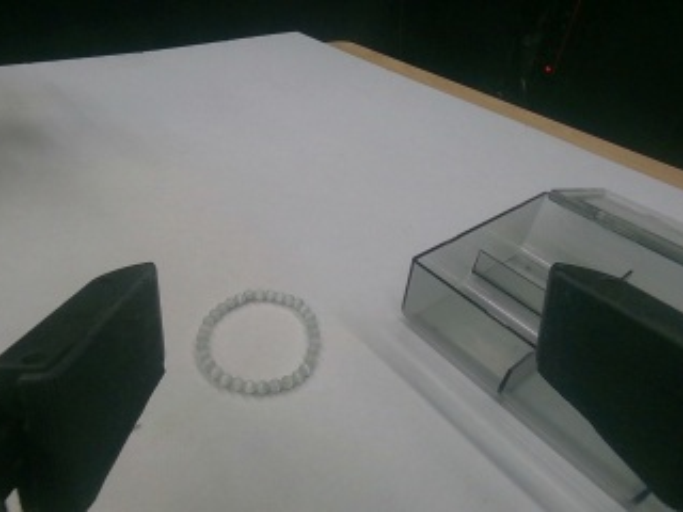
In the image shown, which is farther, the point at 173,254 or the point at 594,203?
the point at 594,203

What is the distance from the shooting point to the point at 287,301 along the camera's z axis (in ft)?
0.820

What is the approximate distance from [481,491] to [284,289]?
136mm

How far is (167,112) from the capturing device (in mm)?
433

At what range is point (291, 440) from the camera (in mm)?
189

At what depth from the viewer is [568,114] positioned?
73.49 inches

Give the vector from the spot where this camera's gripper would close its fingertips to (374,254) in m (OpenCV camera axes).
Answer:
(0.021, -0.007, 0.182)

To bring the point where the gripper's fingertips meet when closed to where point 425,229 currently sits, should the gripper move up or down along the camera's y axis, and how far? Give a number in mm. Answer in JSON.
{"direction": "up", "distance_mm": 25}

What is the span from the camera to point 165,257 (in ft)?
0.881

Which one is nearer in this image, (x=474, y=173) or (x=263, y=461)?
(x=263, y=461)

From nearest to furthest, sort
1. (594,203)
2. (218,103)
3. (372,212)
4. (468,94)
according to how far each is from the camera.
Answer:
(372,212), (594,203), (218,103), (468,94)

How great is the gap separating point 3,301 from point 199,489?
0.149m

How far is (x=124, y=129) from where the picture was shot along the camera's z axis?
39.6 cm

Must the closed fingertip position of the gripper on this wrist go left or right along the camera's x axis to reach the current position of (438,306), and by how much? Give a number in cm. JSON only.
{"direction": "right", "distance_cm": 4.5}

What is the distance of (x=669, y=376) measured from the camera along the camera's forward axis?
0.241 feet

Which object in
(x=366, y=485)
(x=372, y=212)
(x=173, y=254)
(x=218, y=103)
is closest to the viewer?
(x=366, y=485)

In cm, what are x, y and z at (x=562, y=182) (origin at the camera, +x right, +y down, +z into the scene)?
(18.2, -6.1, 40.1)

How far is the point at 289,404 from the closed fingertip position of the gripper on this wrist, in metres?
0.109

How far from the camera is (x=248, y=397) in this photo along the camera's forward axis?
0.202m

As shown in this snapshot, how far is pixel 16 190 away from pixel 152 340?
29.6 cm

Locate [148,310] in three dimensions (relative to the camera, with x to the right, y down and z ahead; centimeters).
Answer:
(-3.6, 1.0, 8.4)

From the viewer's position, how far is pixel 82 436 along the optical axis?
0.062 meters

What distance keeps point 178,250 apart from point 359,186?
150 mm

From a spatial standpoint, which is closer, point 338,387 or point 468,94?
point 338,387

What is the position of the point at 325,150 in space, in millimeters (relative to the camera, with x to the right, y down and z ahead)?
(-15, -92, 403)

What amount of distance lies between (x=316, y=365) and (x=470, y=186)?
0.222 meters

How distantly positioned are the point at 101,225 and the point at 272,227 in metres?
0.109
